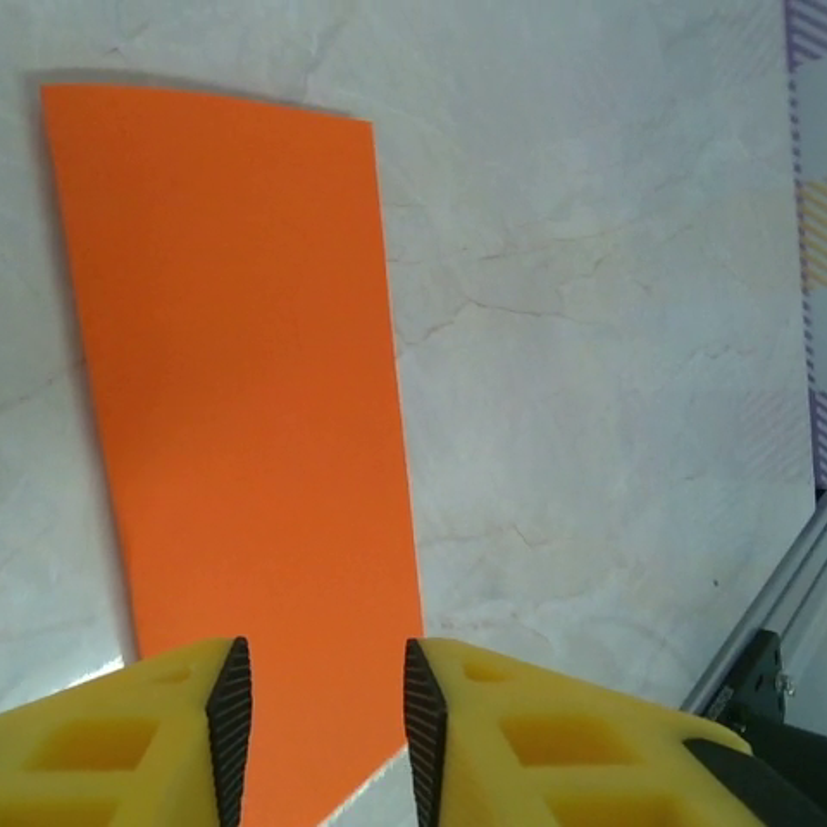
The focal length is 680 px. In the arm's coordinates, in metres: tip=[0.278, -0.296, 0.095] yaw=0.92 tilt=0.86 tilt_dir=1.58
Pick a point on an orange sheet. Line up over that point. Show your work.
Orange sheet: at (221, 216)
Going straight down, the gripper lands at: (92, 583)
Error right in the picture ≈ 0.031 m
Error up in the picture ≈ 0.086 m
Picture right, in the arm's axes = (cos(yaw), sin(yaw)) = (cos(0.92), sin(0.92)) = (0.606, 0.796)
Picture up, in the arm's axes = (-sin(yaw), cos(yaw)) = (-0.796, 0.606)
Move = error right · picture right + error up · picture up = 0.031 · (0.606, 0.796) + 0.086 · (-0.796, 0.606) = (-0.050, 0.077) m
Goal = tip + move = (0.278, -0.296) + (-0.050, 0.077) = (0.228, -0.219) m
Distance to move = √((-0.050)² + 0.077²) = 0.092 m
Lined up to begin with (within 0.02 m)? 0.092 ≥ 0.02, so no
